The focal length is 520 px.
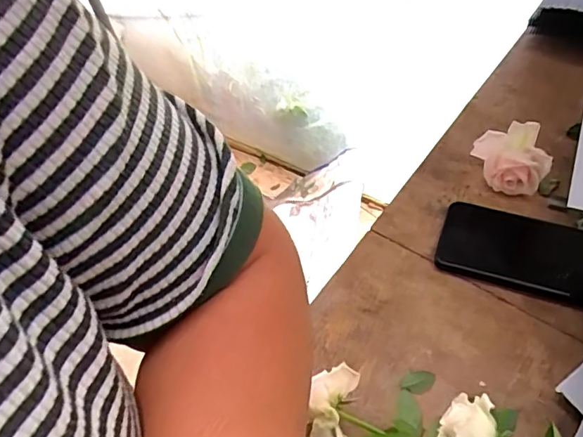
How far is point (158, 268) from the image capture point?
219 millimetres

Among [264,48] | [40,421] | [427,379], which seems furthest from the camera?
[264,48]

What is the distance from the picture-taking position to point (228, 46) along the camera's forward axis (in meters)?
1.559

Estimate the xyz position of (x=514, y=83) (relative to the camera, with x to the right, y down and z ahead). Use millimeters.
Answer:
(250, -153, 563)

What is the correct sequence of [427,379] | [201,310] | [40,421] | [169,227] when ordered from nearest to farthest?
[40,421], [169,227], [201,310], [427,379]

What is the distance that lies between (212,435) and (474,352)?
258 mm

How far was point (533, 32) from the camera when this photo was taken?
23.20 inches

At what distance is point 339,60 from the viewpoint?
1.304m

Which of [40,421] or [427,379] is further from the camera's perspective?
[427,379]

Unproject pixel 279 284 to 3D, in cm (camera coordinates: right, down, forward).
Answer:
(-0.5, 3.1, 24.9)

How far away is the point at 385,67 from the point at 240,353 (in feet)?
3.693

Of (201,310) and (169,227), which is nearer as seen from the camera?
(169,227)

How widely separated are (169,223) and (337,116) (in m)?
1.307

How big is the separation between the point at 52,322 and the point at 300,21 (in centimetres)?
121.3

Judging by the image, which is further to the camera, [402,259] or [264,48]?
[264,48]

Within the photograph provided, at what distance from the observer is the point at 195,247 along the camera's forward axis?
0.741ft

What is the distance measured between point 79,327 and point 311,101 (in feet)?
4.482

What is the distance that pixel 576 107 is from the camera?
54.0 centimetres

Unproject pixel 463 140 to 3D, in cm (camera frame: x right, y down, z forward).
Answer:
(18.7, -8.5, 55.0)

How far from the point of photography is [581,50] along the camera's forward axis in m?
0.562

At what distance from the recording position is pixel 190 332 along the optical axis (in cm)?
23.6

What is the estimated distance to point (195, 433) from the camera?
0.702ft

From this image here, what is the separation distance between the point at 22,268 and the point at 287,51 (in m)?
1.330
